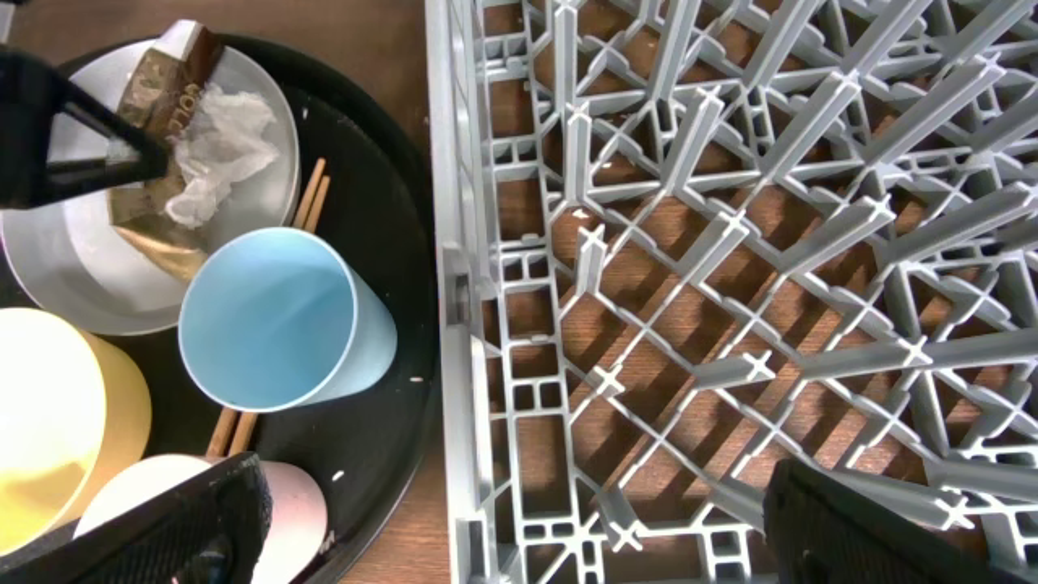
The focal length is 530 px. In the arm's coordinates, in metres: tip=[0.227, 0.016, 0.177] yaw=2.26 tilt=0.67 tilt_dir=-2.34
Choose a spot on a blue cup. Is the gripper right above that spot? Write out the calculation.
Blue cup: pixel (268, 326)
Spot straight below the gripper: (548, 441)
Gap right in the picture ≈ -0.138 m
Gap up in the picture ≈ 0.056 m
Picture right, in the arm's axes = (cos(yaw), sin(yaw)) = (cos(2.26), sin(2.26)) = (-0.636, 0.772)
Picture up, in the arm's axes = (-sin(yaw), cos(yaw)) = (-0.772, -0.636)
Move = gap right * picture right + gap up * picture up = -0.138 * (-0.636, 0.772) + 0.056 * (-0.772, -0.636) = (0.045, -0.142) m
Goal = tip + move = (0.227, 0.016) + (0.045, -0.142) = (0.272, -0.126) m
Distance to move = sqrt(0.045^2 + (-0.142)^2) = 0.149 m
Lined up (within 0.02 m)? 0.149 >= 0.02, so no
